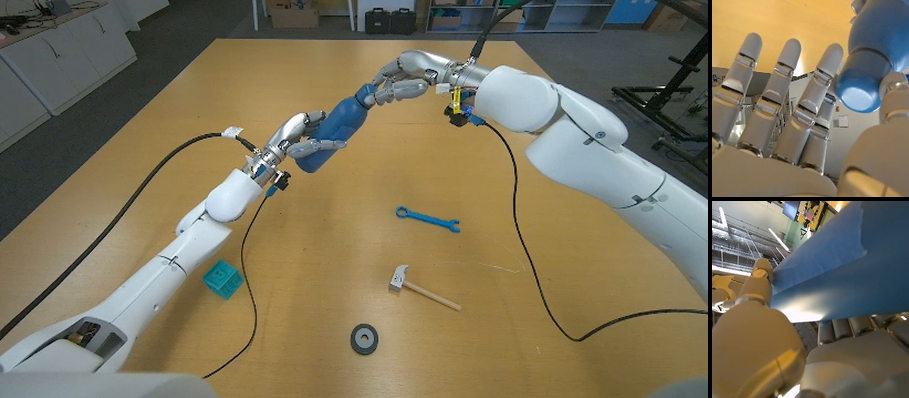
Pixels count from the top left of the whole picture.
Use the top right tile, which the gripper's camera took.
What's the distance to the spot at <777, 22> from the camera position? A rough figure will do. about 81 cm
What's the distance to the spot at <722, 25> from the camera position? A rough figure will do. about 82 cm
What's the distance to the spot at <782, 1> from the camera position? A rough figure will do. about 67 cm
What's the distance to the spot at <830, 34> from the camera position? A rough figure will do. about 96 cm
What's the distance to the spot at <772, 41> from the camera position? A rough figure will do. about 101 cm
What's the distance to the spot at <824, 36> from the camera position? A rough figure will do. about 98 cm
